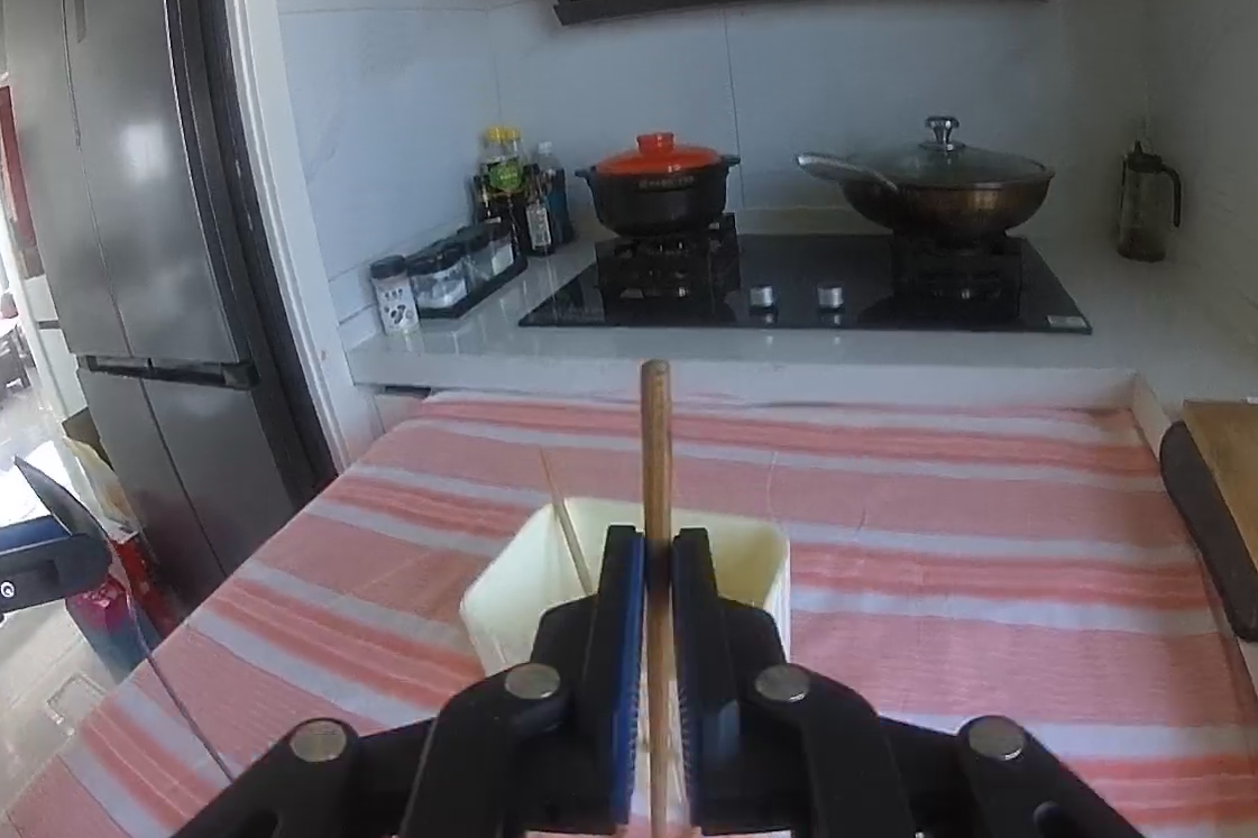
Measure the straight-line distance from the red-lidded pot at x=661, y=184 to the fridge at x=113, y=167. A rough figure will do.
97 cm
In this image, is the red-lidded pot at x=661, y=184 narrower than 40 cm? (Y/N)
Y
How far from the camera would you say the wok at x=929, y=184 is? A rough figure will do.
78 cm
what depth is the red-lidded pot at x=661, y=184 at
A rough figure will do.
96 cm
